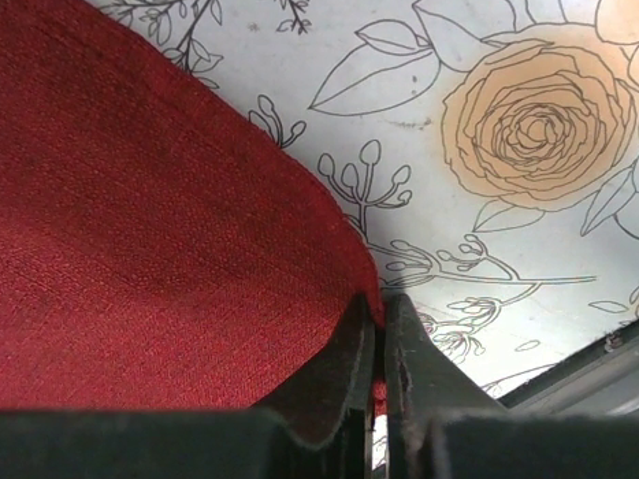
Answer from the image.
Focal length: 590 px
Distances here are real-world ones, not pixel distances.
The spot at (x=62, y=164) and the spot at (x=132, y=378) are 7.3 cm apart.
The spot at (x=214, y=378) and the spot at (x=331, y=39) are 10.7 cm apart.
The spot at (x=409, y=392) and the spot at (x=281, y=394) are 1.8 cm apart.
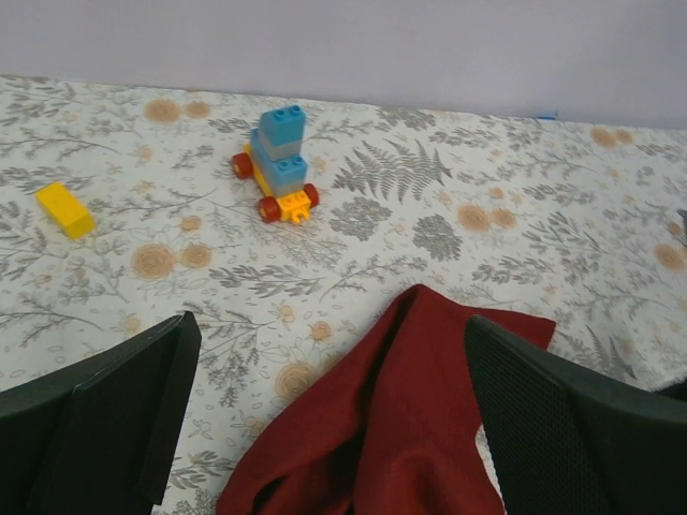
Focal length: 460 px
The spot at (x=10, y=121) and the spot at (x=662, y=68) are 80.9 cm apart.
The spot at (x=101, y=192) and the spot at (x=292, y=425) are 30.6 cm apart.
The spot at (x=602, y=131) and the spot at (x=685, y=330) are 31.5 cm apart.
